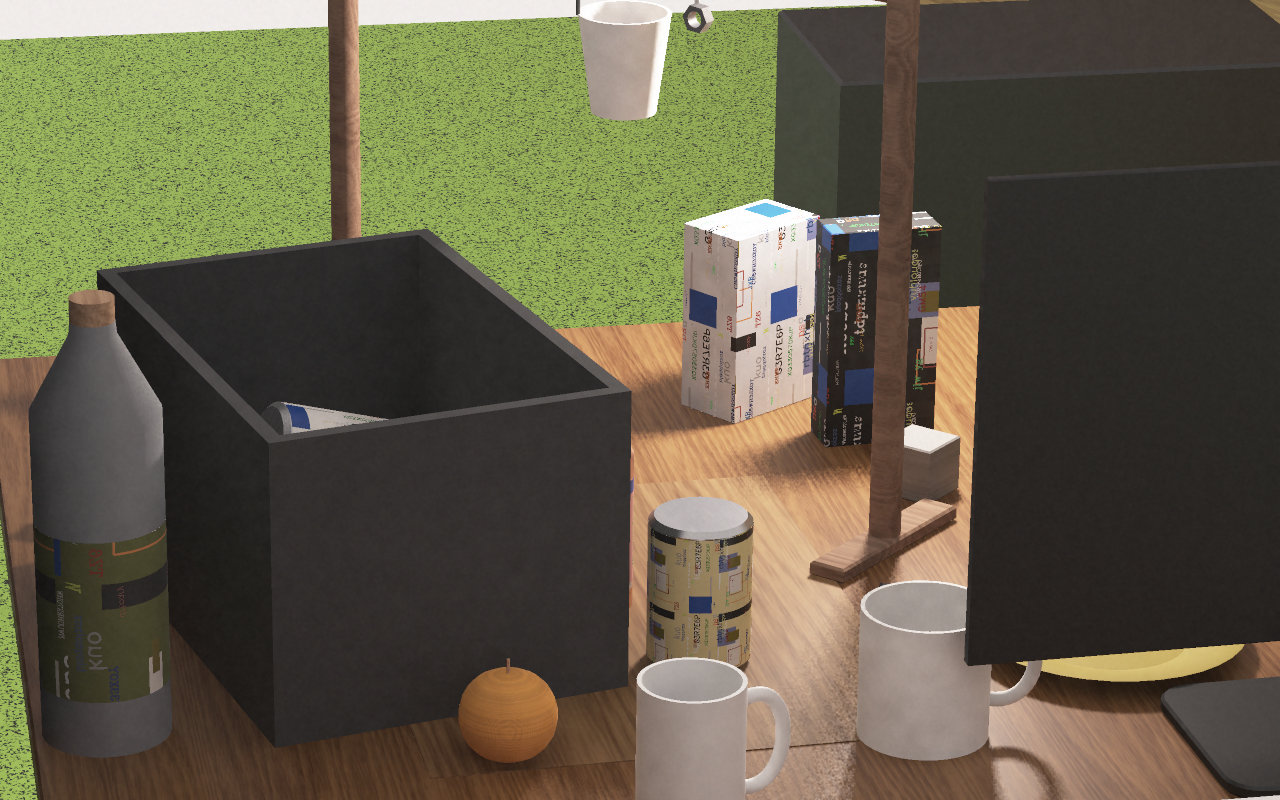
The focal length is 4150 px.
* **which nearer the box near (748, 310) vs the mug near (700, 731):** The mug.
* **depth of the cube near (929, 463):** 320 cm.
* **real distance pixel (917, 682) to the mug near (700, 731):** 21 cm.
* **pixel (744, 379) vs pixel (321, 133) closest:** Pixel (744, 379).
* **pixel (20, 722) distance from viewpoint:** 474 cm.
* **pixel (570, 481) depth estimate:** 282 cm.
